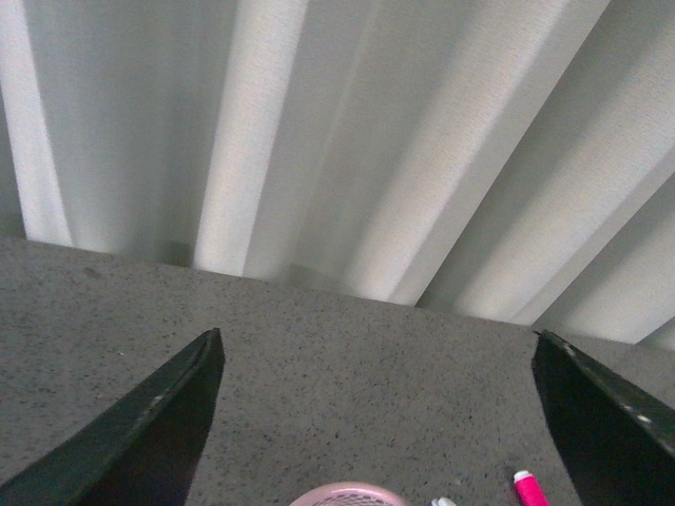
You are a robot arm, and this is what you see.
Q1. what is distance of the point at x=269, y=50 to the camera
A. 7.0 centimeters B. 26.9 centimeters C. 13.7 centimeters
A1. B.

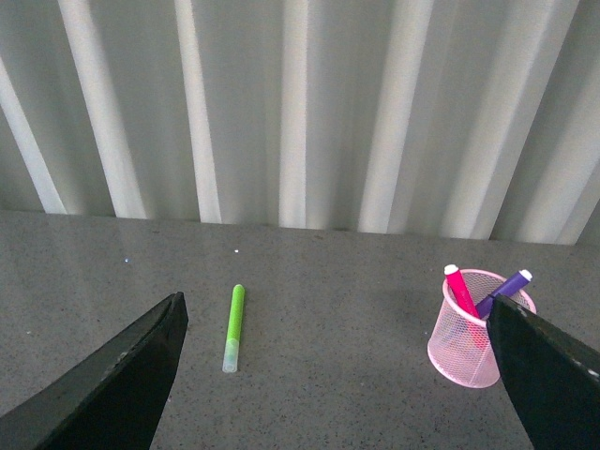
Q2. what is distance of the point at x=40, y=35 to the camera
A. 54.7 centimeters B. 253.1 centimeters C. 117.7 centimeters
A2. A.

